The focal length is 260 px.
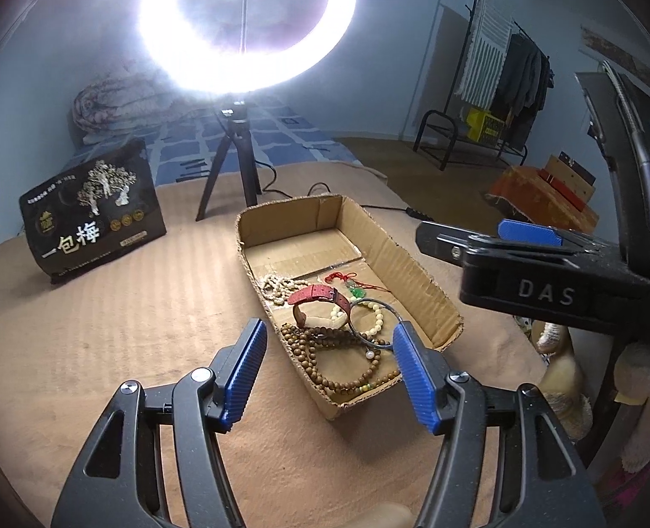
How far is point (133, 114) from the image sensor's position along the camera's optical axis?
67.9 cm

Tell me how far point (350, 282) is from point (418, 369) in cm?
25.6

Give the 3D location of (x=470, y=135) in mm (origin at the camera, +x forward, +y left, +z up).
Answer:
(1686, -1187, 1044)

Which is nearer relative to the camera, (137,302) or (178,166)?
(137,302)

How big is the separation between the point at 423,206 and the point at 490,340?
1045 mm

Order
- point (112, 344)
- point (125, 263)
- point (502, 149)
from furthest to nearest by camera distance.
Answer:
point (502, 149)
point (125, 263)
point (112, 344)

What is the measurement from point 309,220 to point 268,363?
0.724ft

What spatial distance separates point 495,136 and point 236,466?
255.6cm

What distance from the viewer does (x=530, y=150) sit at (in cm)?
198.0

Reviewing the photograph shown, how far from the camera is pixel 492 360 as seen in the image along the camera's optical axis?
28.6 centimetres

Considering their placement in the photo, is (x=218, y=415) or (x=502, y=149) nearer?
(x=218, y=415)

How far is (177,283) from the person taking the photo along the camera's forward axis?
302mm

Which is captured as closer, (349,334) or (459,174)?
(349,334)

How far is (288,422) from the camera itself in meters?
0.213

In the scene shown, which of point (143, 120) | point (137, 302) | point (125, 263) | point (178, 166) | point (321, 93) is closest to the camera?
point (137, 302)

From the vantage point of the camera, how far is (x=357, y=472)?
0.183m

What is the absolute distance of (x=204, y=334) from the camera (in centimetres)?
26.1

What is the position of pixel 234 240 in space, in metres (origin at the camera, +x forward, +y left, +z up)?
(0.375, 0.137, 0.035)

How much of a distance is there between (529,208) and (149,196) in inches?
68.31

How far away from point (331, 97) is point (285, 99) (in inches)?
12.99

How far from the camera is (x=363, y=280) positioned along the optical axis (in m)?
0.349

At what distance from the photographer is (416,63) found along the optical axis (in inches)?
58.25

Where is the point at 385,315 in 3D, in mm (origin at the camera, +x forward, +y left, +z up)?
(308, -74, -64)
